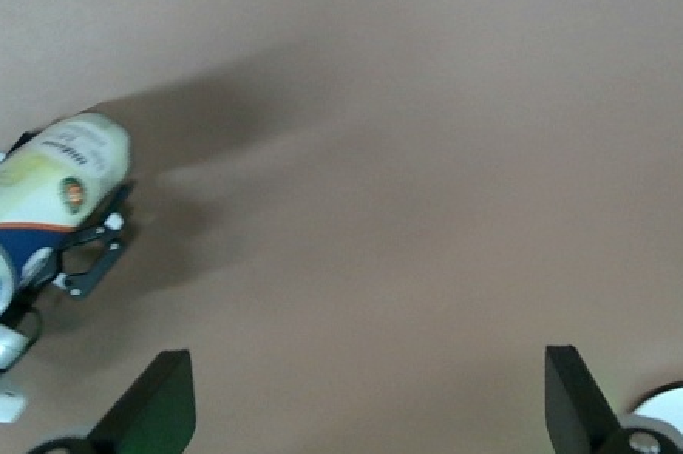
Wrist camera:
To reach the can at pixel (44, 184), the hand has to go left.
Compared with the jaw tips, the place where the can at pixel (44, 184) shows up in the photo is higher.
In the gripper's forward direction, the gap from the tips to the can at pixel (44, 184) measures 26.1 cm.
